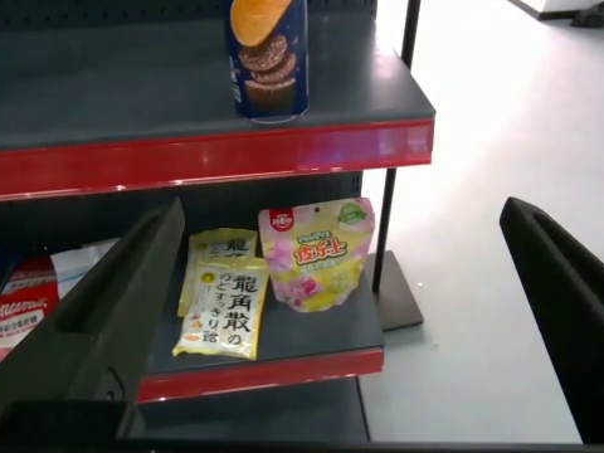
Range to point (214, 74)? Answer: Measured from the camera, point (214, 74) is 0.432 m away.
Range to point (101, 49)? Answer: Measured from the camera, point (101, 49) is 0.498 m away.
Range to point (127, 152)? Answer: Measured from the camera, point (127, 152) is 0.346 m away.
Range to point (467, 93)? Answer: Measured from the camera, point (467, 93) is 2.173 m away.
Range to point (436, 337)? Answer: Measured from the camera, point (436, 337) is 1.253 m away.
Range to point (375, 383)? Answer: Measured from the camera, point (375, 383) is 1.166 m away.
